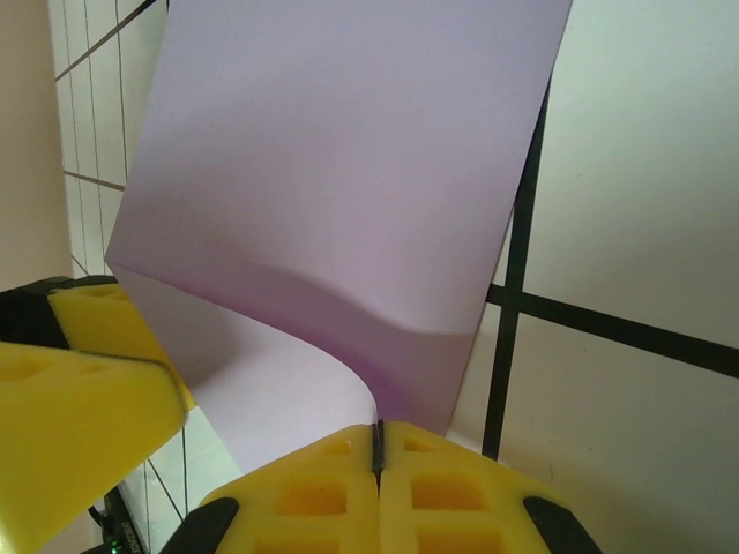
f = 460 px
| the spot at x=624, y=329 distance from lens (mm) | 72 |
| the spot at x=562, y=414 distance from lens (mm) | 82 |
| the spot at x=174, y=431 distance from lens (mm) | 100 |
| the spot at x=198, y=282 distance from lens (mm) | 142 |
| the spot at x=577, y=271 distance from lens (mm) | 77 |
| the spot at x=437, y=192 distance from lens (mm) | 96 |
